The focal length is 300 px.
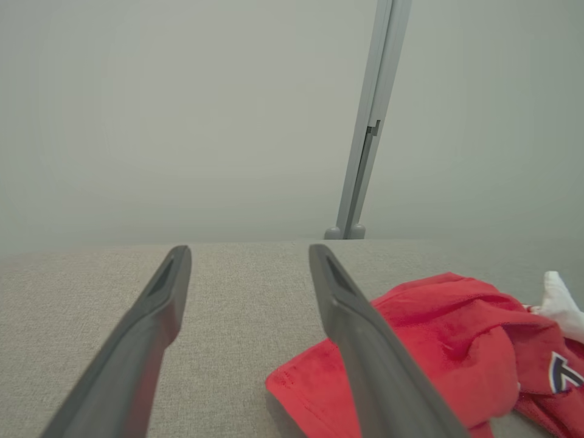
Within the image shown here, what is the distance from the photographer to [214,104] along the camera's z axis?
59.8 centimetres

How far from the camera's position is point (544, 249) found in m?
0.514

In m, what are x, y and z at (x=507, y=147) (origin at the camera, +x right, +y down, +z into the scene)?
(0.528, -0.175, 0.791)

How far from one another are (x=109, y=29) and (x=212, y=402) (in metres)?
0.618

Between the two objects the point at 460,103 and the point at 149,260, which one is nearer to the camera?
the point at 149,260

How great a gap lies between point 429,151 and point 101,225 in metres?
0.797

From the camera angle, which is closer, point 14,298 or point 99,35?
point 14,298

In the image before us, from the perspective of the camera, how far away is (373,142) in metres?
0.718

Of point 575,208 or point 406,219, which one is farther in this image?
point 575,208

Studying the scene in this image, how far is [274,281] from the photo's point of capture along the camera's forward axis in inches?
13.79

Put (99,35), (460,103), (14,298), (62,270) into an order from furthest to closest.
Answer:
1. (460,103)
2. (99,35)
3. (62,270)
4. (14,298)

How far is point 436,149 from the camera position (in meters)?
0.757

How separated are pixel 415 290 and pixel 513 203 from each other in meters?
0.835

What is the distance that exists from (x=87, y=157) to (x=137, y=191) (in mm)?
119

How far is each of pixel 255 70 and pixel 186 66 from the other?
5.22 inches

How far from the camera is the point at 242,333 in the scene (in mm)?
270

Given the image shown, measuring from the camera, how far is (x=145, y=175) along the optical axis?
62.6 centimetres

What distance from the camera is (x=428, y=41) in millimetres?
642

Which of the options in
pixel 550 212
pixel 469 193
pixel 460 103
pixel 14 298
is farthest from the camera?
pixel 550 212

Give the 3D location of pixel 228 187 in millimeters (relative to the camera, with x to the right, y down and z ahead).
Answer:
(-146, -72, 681)

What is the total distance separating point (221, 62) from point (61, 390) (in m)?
0.568

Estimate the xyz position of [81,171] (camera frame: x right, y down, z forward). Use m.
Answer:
(-0.447, -0.103, 0.590)

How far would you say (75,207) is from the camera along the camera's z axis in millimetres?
619
